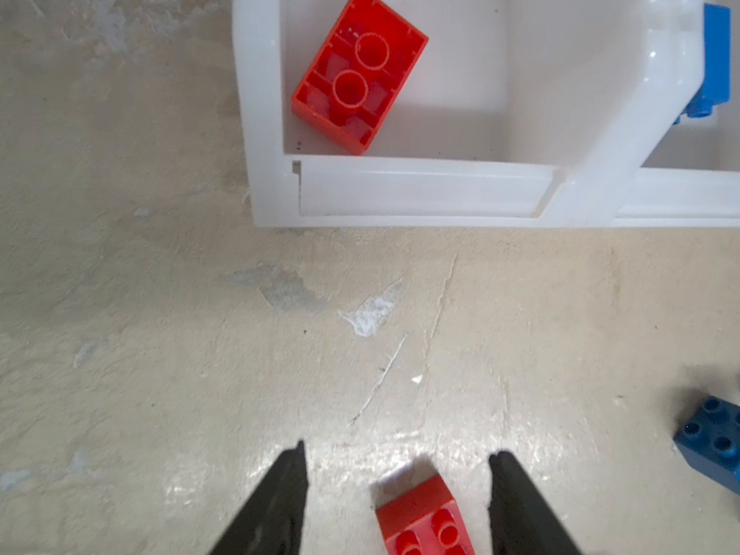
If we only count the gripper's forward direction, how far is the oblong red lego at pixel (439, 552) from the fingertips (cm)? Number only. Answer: 3.9
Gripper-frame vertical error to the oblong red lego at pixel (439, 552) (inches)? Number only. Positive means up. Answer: -3.8
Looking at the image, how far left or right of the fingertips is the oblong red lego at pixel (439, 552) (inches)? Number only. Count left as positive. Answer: -0.6
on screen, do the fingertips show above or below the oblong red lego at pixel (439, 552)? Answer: above
